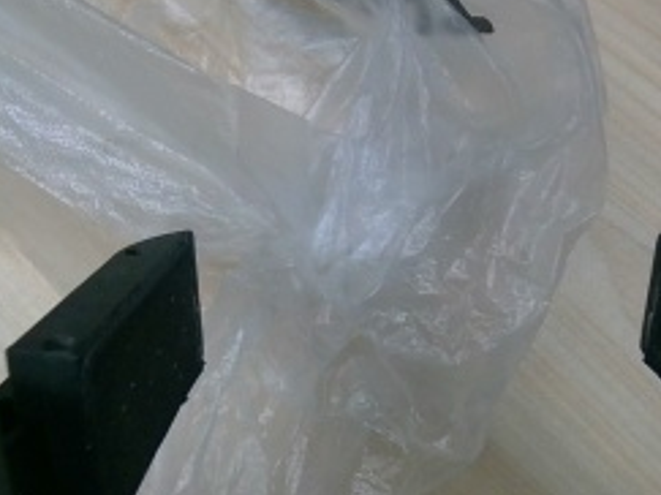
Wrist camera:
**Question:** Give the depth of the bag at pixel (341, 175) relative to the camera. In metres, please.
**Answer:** 0.178

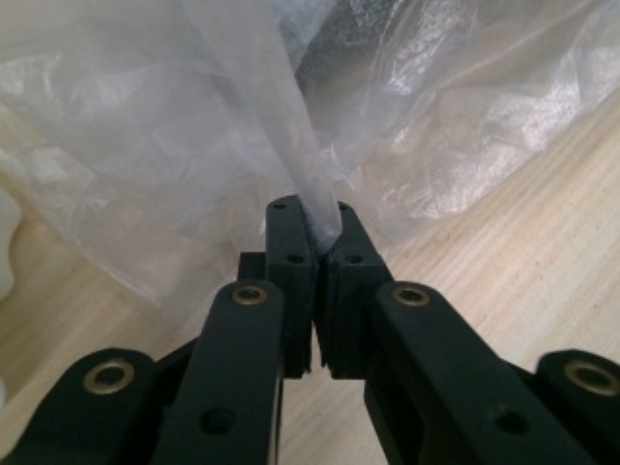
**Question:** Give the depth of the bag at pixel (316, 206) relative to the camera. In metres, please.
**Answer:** 0.103

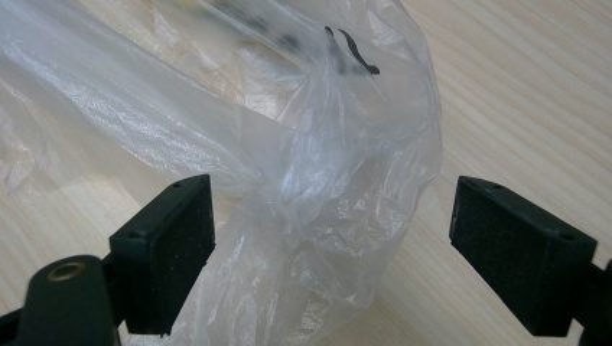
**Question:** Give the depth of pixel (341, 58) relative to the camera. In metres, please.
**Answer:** 0.184

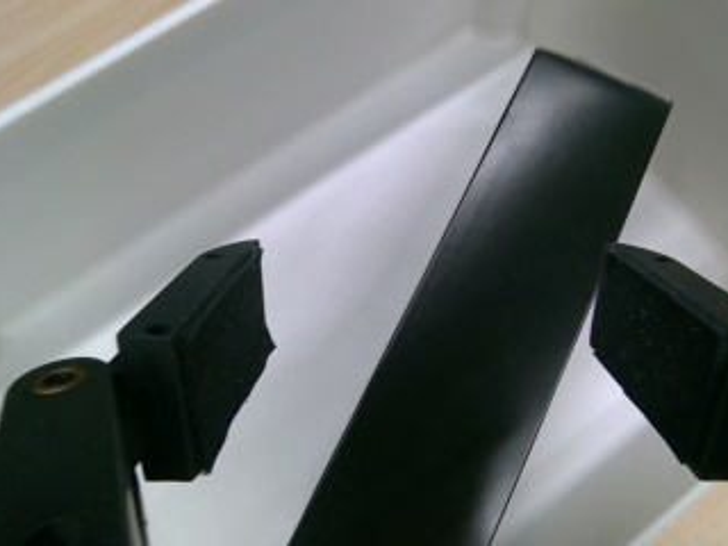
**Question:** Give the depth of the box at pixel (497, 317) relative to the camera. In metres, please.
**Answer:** 0.141

